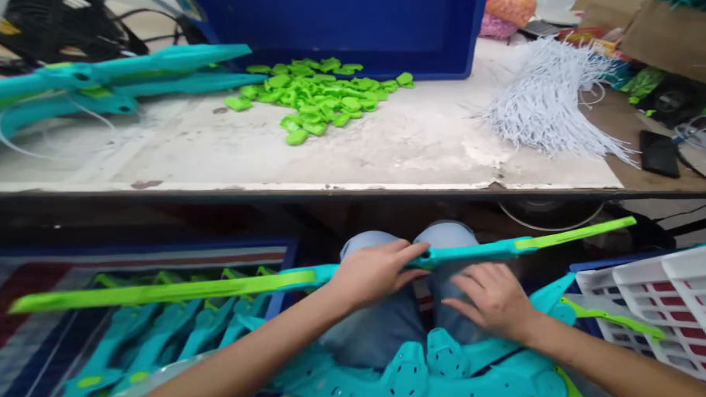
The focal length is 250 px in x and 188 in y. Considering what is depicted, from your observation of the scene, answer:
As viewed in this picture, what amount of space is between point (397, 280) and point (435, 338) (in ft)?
0.393

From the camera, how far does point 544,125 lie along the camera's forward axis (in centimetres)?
37.2

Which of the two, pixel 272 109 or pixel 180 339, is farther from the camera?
pixel 180 339

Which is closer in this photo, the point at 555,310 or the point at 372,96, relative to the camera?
the point at 555,310

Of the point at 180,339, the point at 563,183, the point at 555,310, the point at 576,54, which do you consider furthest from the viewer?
the point at 180,339

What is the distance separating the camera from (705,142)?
282 mm

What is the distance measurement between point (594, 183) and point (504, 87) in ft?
1.207

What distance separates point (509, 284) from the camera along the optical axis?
265 millimetres

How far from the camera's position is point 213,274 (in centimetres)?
103.8

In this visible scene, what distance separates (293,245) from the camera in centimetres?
68.6

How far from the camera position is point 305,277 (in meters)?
0.369

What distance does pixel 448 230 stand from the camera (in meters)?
0.423

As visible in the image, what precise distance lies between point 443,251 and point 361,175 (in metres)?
0.197

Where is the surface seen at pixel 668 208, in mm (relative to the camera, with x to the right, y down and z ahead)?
(1626, 87, 789)

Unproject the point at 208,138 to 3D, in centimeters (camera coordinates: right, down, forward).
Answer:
(-20.3, -12.3, 51.6)

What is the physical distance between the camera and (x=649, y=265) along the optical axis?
26.8cm

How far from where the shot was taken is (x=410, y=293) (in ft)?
1.375

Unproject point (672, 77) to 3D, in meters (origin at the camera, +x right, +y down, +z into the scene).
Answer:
(0.668, -0.361, 0.309)

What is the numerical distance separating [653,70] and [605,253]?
80.9 centimetres

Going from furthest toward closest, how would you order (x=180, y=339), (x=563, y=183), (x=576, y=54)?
(x=180, y=339), (x=576, y=54), (x=563, y=183)

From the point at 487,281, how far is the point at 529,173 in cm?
24.5

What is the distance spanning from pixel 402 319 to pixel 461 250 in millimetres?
162
